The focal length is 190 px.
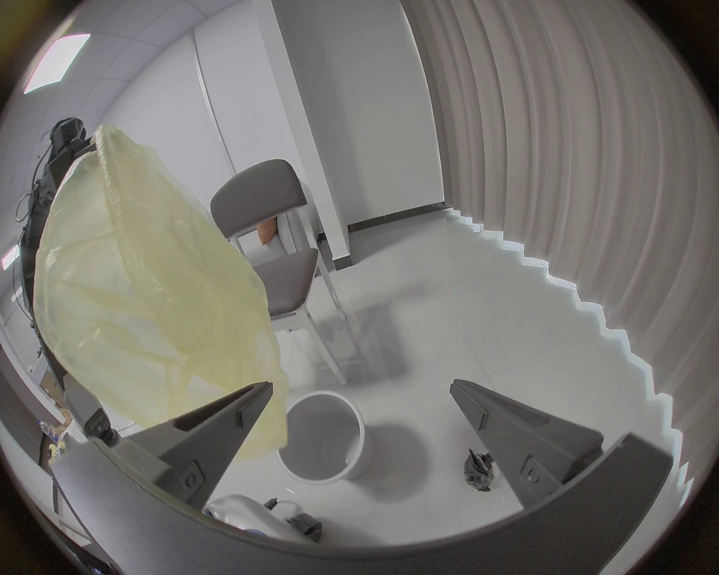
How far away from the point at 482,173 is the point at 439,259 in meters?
0.768

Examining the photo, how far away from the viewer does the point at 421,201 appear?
1910 mm

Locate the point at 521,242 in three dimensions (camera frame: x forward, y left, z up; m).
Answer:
(1.034, -1.066, 0.299)

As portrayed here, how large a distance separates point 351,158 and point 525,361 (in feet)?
6.363

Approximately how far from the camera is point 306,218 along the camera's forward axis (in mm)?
722

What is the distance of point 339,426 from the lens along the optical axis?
1.862ft

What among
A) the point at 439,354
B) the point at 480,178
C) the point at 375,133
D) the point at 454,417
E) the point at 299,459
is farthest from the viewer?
the point at 375,133

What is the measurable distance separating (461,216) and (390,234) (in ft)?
2.442

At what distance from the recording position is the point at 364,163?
1.642 metres

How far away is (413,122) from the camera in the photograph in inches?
57.02

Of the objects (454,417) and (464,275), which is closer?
(454,417)

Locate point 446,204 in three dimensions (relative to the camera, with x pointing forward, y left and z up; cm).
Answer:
(190.2, -93.6, 90.9)

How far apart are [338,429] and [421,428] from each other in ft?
0.901

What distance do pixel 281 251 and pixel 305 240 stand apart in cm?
17.8

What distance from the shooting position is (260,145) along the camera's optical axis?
1458mm

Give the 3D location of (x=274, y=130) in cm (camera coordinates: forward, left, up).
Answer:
(139.8, 79.1, 145.0)

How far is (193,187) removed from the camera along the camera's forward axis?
60.98 inches

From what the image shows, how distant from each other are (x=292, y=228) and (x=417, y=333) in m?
0.986

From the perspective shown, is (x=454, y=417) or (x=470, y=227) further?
(x=470, y=227)

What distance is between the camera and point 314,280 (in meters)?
1.438

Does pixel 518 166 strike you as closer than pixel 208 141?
Yes

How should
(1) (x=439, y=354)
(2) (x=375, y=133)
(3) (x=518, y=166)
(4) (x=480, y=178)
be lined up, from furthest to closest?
(2) (x=375, y=133) → (4) (x=480, y=178) → (3) (x=518, y=166) → (1) (x=439, y=354)

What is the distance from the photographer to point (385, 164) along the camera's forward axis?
166.5cm
